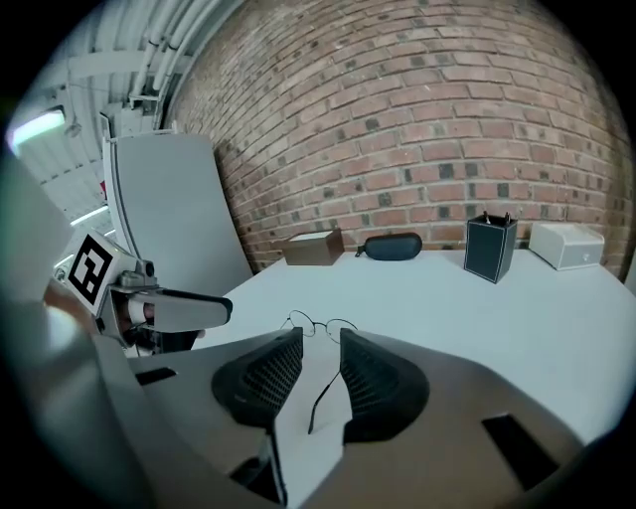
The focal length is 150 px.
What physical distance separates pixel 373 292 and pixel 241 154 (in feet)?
2.750

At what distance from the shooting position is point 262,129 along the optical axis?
51.2 cm

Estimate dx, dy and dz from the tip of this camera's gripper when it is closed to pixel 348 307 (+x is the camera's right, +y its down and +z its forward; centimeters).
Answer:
(6.4, 5.3, 18.9)

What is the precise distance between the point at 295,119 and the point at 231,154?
0.450 meters

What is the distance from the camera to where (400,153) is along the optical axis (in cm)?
35.5

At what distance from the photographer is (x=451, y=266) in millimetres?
306

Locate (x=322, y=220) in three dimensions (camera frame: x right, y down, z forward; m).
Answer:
(0.008, -0.139, 0.573)

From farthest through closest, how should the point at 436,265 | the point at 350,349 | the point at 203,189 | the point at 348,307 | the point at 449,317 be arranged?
the point at 203,189 > the point at 436,265 > the point at 348,307 > the point at 449,317 > the point at 350,349

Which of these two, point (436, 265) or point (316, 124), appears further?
point (316, 124)

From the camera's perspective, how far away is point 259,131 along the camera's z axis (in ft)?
1.712

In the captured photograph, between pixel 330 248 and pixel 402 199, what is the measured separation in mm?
274

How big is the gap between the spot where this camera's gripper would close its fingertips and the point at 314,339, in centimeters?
16.6

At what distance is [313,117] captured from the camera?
411 mm

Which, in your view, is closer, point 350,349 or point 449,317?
point 350,349

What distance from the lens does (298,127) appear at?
45.0cm

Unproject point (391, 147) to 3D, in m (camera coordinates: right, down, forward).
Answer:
(0.207, -0.318, 0.360)

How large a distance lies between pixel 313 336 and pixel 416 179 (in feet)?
1.591

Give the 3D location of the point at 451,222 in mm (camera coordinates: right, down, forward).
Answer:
(394, -102, 360)

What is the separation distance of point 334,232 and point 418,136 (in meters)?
0.396

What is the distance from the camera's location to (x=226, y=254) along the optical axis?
0.719 meters

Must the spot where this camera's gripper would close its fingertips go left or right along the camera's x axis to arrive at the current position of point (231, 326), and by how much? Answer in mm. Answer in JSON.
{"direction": "left", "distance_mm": 210}

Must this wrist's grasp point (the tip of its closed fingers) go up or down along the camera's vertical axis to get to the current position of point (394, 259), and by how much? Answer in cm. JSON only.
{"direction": "up", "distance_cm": 4.2}

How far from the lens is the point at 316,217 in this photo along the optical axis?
58.1 centimetres

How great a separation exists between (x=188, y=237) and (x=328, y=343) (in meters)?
0.731

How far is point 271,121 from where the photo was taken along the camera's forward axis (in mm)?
478

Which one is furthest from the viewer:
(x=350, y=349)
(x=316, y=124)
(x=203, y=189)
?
(x=203, y=189)

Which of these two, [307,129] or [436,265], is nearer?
[436,265]
